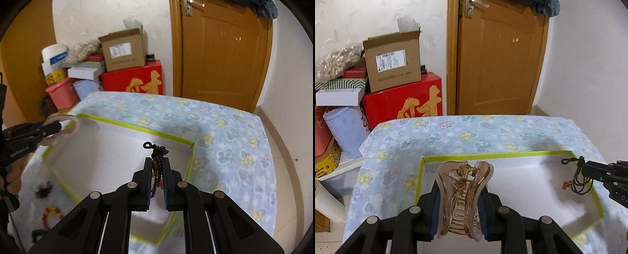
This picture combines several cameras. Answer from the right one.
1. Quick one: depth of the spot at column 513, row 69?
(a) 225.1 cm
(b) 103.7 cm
(b)
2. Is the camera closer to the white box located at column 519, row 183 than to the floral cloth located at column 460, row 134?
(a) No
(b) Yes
(b)
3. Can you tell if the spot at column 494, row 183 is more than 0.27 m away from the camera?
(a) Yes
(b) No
(b)
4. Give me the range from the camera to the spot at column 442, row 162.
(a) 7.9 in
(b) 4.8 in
(a)
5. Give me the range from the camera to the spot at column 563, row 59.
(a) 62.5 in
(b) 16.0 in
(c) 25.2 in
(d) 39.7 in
(d)
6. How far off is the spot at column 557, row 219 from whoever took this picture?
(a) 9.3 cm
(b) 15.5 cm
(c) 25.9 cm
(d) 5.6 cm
(b)
